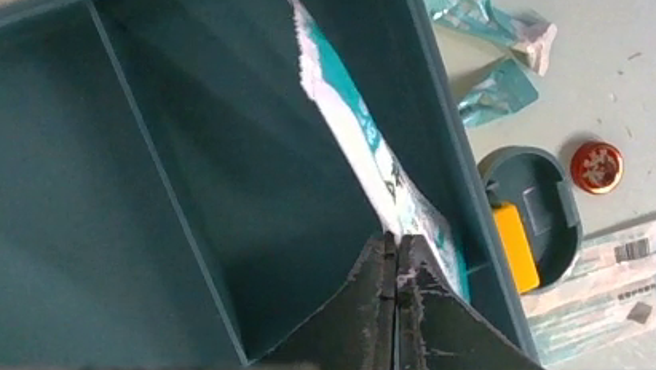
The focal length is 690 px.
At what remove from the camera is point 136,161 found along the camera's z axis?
19.6 cm

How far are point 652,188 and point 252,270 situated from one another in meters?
0.227

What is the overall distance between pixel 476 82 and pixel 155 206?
6.83 inches

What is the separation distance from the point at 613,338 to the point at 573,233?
0.158 m

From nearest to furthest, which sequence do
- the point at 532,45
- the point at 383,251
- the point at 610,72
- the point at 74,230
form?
the point at 383,251, the point at 74,230, the point at 532,45, the point at 610,72

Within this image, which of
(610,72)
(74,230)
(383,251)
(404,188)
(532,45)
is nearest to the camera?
(383,251)

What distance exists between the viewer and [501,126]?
32.0 cm

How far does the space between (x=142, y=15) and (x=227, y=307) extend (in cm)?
8.2

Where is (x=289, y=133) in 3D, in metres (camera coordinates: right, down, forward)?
(-0.011, -0.015, 0.203)

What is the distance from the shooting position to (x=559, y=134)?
1.061 ft

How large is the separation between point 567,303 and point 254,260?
0.648 ft

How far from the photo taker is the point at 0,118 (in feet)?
0.632

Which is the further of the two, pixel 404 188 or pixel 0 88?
pixel 0 88

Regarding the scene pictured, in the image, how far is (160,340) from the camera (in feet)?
0.679

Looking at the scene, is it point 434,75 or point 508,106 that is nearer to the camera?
point 434,75

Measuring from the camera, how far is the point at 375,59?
0.194m

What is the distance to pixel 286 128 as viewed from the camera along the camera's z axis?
202mm

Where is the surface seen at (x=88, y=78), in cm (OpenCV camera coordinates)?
(-6.3, -2.9, 19.2)

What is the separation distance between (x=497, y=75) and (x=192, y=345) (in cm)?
18.3

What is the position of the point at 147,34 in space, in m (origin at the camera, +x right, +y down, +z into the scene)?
(-0.048, -0.041, 0.192)

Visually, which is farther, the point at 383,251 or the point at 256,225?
the point at 256,225

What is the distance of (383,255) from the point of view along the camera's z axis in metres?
0.127

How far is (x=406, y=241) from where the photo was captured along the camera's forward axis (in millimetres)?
136
